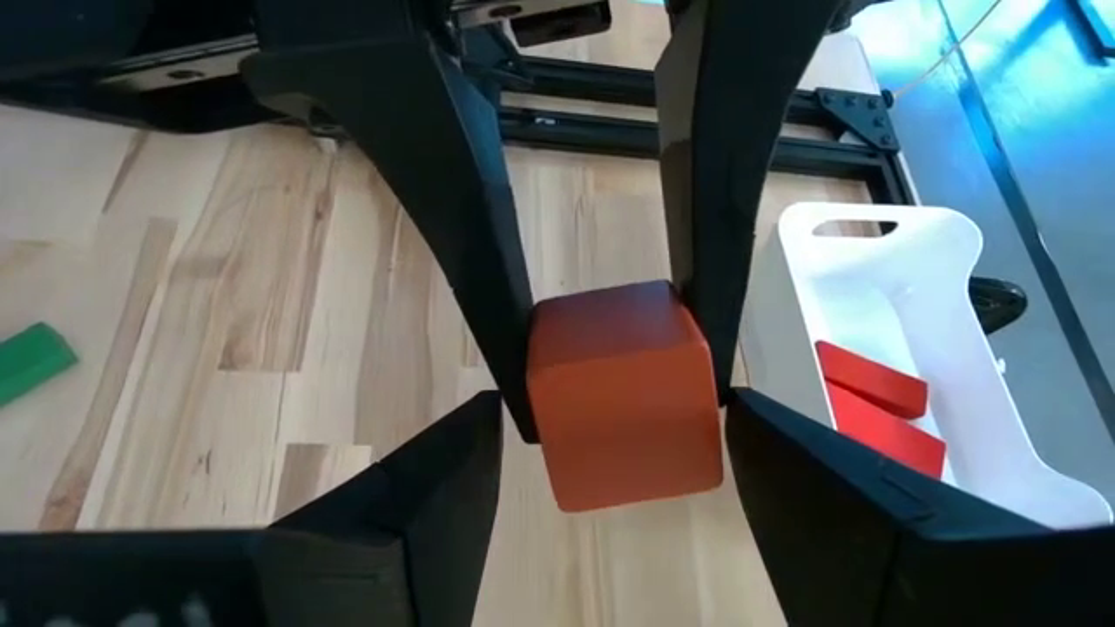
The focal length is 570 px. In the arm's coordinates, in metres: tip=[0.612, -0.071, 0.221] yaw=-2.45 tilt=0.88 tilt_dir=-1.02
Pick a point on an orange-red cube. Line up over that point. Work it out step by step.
Orange-red cube: at (622, 396)
Spot straight below the gripper: (623, 409)
Gap right in the image ≈ -0.003 m
Gap up in the image ≈ 0.000 m
Image right, in the arm's axes = (cos(yaw), sin(yaw)) = (cos(-2.45), sin(-2.45)) = (-0.770, -0.638)
Image up, in the arm's axes = (-sin(yaw), cos(yaw)) = (0.638, -0.770)
Move = gap right × image right + gap up × image up = -0.003 × (-0.770, -0.638) + 0.000 × (0.638, -0.770) = (0.002, 0.002) m
New position = tip + move = (0.612, -0.071) + (0.002, 0.002) = (0.614, -0.069) m
Distance to move = √(0.002² + 0.002²) = 0.003 m
Lined up before moving (within 0.02 m)? 0.003 < 0.02, so yes
